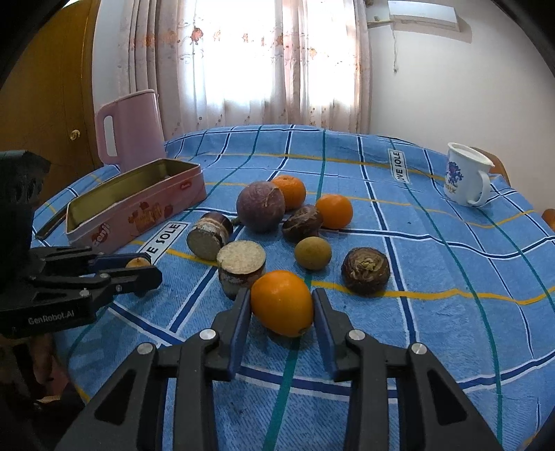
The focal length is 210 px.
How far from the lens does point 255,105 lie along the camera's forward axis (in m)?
1.207

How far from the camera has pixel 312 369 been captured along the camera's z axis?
0.334 feet

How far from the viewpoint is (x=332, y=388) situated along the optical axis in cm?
9.1

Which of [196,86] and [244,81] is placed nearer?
[196,86]

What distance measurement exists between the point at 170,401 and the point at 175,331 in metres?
0.049

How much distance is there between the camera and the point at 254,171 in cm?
35.4

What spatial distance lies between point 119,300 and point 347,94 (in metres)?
2.319

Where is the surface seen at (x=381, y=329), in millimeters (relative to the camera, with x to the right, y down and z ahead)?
(65, 59, 117)

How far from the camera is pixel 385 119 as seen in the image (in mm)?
1971

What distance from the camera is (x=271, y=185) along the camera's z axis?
19.2 cm

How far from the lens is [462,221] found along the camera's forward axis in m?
0.225

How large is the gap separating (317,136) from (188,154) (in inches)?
12.95

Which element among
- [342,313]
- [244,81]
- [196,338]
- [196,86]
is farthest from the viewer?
[244,81]

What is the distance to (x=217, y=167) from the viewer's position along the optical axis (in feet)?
1.273

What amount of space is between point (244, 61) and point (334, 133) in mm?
1114

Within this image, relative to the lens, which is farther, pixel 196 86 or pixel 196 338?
pixel 196 86

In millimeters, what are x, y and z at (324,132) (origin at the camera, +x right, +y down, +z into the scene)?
(96, -229, 412)

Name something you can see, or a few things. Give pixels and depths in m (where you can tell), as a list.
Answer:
- orange (282, 303): 0.103 m
- pink kettle (129, 133): 0.378 m
- small green-yellow fruit (313, 253): 0.159 m
- white mug (465, 178)
